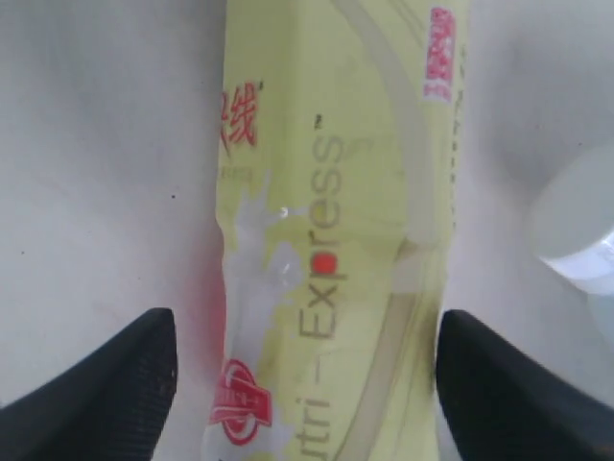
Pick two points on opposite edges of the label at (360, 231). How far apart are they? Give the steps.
True span ≈ 5.6 cm
Endpoints: (218, 223), (450, 237)
Span in pixels = √((450 − 218)² + (237 − 223)²) = 232 px
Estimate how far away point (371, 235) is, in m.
0.101
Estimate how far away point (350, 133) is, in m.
0.100
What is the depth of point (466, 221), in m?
0.167
